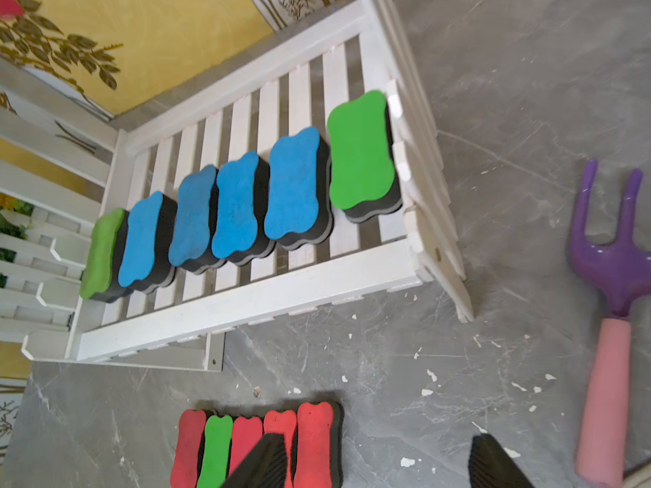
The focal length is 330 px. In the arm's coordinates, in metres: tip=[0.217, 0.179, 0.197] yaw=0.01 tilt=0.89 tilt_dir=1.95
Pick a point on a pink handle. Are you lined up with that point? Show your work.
Pink handle: at (600, 458)
Spot straight below the gripper: (471, 417)
Gap right in the image ≈ 0.081 m
Gap up in the image ≈ -0.019 m
Image right, in the arm's axes = (cos(yaw), sin(yaw)) = (cos(0.01), sin(0.01)) = (1.000, 0.010)
Image up, in the arm's axes = (-sin(yaw), cos(yaw)) = (-0.010, 1.000)
Move = gap right · image right + gap up · image up = 0.081 · (1.000, 0.010) + (-0.019) · (-0.010, 1.000) = (0.081, -0.018) m
Target = tip + move = (0.217, 0.179) + (0.081, -0.018) = (0.298, 0.161) m
Distance to move = √(0.081² + (-0.018)²) = 0.083 m
Lined up (within 0.02 m)? 0.083 ≥ 0.02, so no
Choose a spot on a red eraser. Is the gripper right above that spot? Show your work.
Red eraser: at (184, 476)
Spot straight below the gripper: (471, 417)
Gap right in the image ≈ -0.284 m
Gap up in the image ≈ -0.061 m
Image right, in the arm's axes = (cos(yaw), sin(yaw)) = (cos(0.01), sin(0.01)) = (1.000, 0.010)
Image up, in the arm's axes = (-sin(yaw), cos(yaw)) = (-0.010, 1.000)
Move = gap right · image right + gap up · image up = -0.284 · (1.000, 0.010) + (-0.061) · (-0.010, 1.000) = (-0.283, -0.064) m
Target = tip + move = (0.217, 0.179) + (-0.283, -0.064) = (-0.066, 0.115) m
Distance to move = √((-0.283)² + (-0.064)²) = 0.290 m
Lined up (within 0.02 m)? 0.290 ≥ 0.02, so no
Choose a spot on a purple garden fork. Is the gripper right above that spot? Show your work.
Purple garden fork: at (629, 273)
Spot straight below the gripper: (471, 417)
Gap right in the image ≈ 0.123 m
Gap up in the image ≈ 0.095 m
Image right, in the arm's axes = (cos(yaw), sin(yaw)) = (cos(0.01), sin(0.01)) = (1.000, 0.010)
Image up, in the arm's axes = (-sin(yaw), cos(yaw)) = (-0.010, 1.000)
Move = gap right · image right + gap up · image up = 0.123 · (1.000, 0.010) + 0.095 · (-0.010, 1.000) = (0.122, 0.096) m
Target = tip + move = (0.217, 0.179) + (0.122, 0.096) = (0.339, 0.275) m
Distance to move = √(0.122² + 0.096²) = 0.155 m
Lined up (within 0.02 m)? 0.155 ≥ 0.02, so no
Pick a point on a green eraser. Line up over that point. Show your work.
Green eraser: at (99, 287)
Spot straight below the gripper: (471, 417)
Gap right in the image ≈ -0.248 m
Gap up in the image ≈ 0.083 m
Image right, in the arm's axes = (cos(yaw), sin(yaw)) = (cos(0.01), sin(0.01)) = (1.000, 0.010)
Image up, in the arm's axes = (-sin(yaw), cos(yaw)) = (-0.010, 1.000)
Move = gap right · image right + gap up · image up = -0.248 · (1.000, 0.010) + 0.083 · (-0.010, 1.000) = (-0.249, 0.081) m
Target = tip + move = (0.217, 0.179) + (-0.249, 0.081) = (-0.032, 0.260) m
Distance to move = √((-0.249)² + 0.081²) = 0.262 m
Already lined up (within 0.02 m)? 0.262 ≥ 0.02, so no
